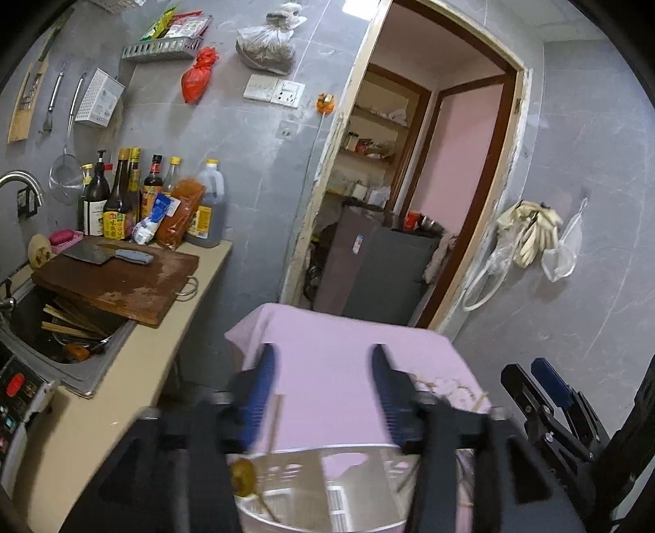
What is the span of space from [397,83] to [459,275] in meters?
1.723

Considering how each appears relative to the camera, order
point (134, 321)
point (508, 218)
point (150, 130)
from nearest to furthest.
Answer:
point (134, 321)
point (150, 130)
point (508, 218)

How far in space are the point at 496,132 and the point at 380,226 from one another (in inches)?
30.41

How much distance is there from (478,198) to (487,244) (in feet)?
0.698

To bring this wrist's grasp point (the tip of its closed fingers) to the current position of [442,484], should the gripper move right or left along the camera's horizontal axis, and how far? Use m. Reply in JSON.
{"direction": "right", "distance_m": 0.032}

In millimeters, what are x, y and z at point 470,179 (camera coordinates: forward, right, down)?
(1192, 858, -617)

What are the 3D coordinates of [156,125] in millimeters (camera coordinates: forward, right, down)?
(548, -529, -509)

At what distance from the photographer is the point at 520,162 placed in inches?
29.26

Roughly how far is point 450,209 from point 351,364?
132.6 centimetres

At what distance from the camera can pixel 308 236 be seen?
823 mm

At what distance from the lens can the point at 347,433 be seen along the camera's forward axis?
12.28 inches

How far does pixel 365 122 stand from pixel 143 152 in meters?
1.820

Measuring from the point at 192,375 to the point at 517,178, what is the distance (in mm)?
1711

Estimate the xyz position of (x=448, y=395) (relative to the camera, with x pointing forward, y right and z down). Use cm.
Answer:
(43.4, 25.3, 22.3)

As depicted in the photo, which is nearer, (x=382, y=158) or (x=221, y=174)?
(x=221, y=174)

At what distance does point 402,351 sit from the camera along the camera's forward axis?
0.531 meters

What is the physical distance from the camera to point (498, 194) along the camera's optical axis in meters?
0.828

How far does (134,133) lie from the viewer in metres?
0.537

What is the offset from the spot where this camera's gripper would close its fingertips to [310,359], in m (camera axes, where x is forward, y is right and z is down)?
(0.293, -0.023, 0.092)

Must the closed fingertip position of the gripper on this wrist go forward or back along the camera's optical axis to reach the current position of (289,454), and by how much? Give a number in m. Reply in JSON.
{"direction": "forward", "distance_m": 0.026}

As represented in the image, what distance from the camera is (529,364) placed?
67.0cm

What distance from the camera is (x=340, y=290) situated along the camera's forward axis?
4.814ft

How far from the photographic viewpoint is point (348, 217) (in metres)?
1.513

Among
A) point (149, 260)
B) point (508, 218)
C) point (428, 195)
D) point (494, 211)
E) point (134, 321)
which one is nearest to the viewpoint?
point (134, 321)

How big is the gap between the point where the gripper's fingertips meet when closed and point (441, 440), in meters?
0.079

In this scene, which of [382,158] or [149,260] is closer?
[149,260]

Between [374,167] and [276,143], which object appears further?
[374,167]
